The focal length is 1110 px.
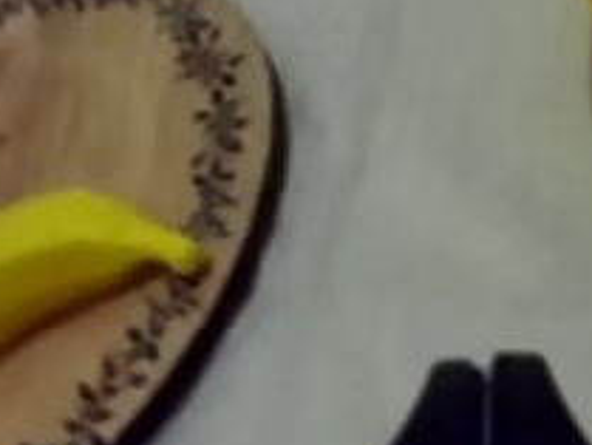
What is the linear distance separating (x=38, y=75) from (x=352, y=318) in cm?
21.5

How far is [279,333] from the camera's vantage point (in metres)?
0.342

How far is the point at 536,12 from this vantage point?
0.396 metres

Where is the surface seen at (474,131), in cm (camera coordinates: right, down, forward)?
(6.0, -3.1, 36.8)

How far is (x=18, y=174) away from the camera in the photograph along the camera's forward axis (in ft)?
1.437

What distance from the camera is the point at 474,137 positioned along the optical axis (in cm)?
36.6

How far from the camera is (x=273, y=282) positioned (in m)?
0.357

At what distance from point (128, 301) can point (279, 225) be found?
0.057 meters

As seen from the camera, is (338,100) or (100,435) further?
(338,100)

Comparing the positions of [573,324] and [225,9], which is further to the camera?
[225,9]

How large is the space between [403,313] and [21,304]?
0.129 meters

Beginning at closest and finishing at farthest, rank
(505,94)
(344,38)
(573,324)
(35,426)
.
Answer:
(573,324) < (35,426) < (505,94) < (344,38)

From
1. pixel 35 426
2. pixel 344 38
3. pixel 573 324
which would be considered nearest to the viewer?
pixel 573 324

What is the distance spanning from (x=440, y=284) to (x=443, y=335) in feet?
0.064

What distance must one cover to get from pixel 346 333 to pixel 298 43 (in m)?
0.143

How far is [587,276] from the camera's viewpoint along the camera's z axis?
316 mm

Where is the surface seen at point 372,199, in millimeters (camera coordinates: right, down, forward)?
(25, -8, 365)

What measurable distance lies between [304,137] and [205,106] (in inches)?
1.59

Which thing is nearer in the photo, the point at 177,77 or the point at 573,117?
the point at 573,117

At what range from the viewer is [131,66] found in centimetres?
44.8

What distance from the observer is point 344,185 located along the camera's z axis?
1.226 ft

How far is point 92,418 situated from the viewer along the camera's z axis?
0.331m

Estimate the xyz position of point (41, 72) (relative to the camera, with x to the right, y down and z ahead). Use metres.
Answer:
(-0.114, -0.064, 0.477)
